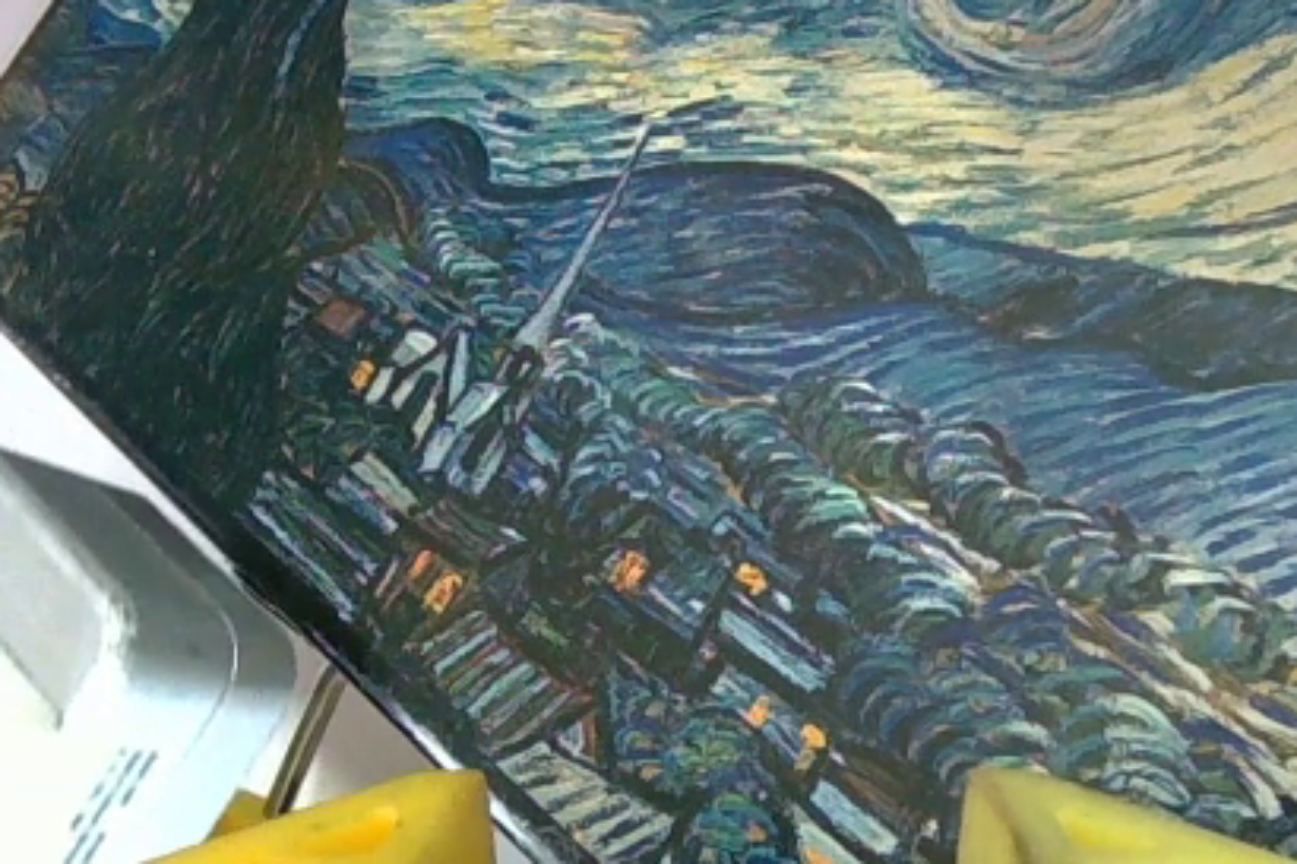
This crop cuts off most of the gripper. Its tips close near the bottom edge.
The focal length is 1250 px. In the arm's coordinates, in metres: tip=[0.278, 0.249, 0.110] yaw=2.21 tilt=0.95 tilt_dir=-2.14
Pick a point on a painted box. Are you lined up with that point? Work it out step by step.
Painted box: at (1036, 200)
Where the gripper would land if it went straight down: (792, 842)
Gap right in the picture ≈ 0.026 m
Gap up in the picture ≈ 0.055 m
Picture right, in the arm's axes = (cos(yaw), sin(yaw)) = (cos(2.21), sin(2.21)) = (-0.597, 0.803)
Picture up, in the arm's axes = (-sin(yaw), cos(yaw)) = (-0.803, -0.597)
Move = gap right * picture right + gap up * picture up = 0.026 * (-0.597, 0.803) + 0.055 * (-0.803, -0.597) = (-0.060, -0.012) m
New position = tip + move = (0.278, 0.249) + (-0.060, -0.012) = (0.218, 0.237) m
Length of the move = sqrt((-0.060)^2 + (-0.012)^2) = 0.061 m
Lined up (within 0.02 m)? 0.061 >= 0.02, so no
